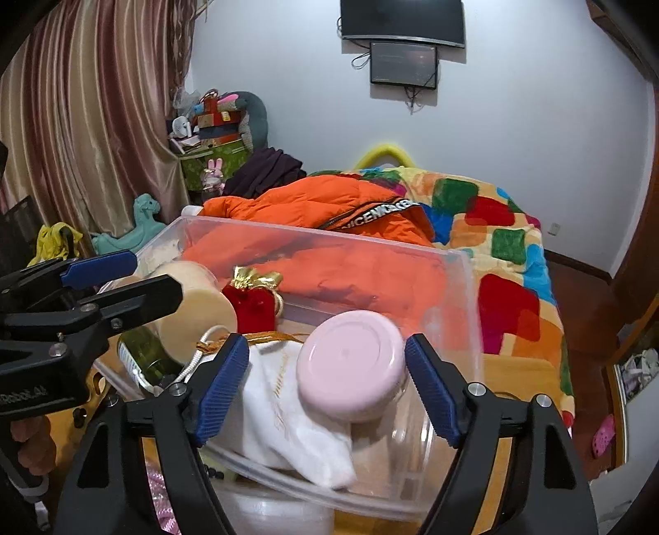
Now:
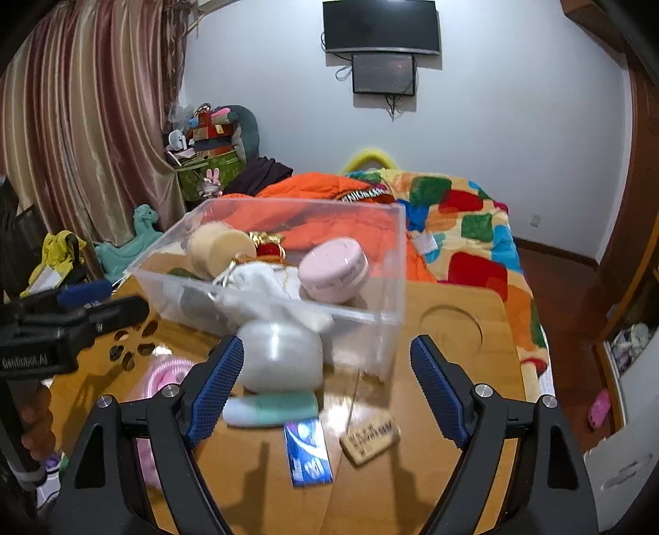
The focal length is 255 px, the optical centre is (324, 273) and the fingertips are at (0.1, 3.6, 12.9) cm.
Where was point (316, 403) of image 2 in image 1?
out of view
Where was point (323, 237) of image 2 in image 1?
[336, 276]
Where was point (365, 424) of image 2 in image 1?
out of view
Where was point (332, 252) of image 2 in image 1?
[353, 348]
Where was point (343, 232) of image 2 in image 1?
[364, 265]
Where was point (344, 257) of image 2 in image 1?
[372, 370]
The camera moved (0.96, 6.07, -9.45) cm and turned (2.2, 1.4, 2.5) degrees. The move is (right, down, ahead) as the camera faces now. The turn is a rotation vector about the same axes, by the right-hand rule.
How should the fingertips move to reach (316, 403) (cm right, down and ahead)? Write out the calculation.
In image 1: out of view, so can't triangulate
Estimated depth ≈ 16.6 cm
Right of the camera ≈ -0.6 cm
Down from the camera ≈ 9.3 cm
Offset = (right, down, depth) - fingertips = (-0.6, 9.3, 16.6) - (0.1, 3.6, 12.9) = (-0.7, 5.7, 3.7) cm
Would closing now pinch that exact spot? no
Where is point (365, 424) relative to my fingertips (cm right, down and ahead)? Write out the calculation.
In image 1: out of view, so can't triangulate
Estimated depth ≈ 15.2 cm
Right of the camera ≈ 2.8 cm
Down from the camera ≈ 10.5 cm
Offset = (right, down, depth) - fingertips = (2.8, 10.5, 15.2) - (0.1, 3.6, 12.9) = (2.7, 6.9, 2.3) cm
Would closing now pinch that exact spot? no
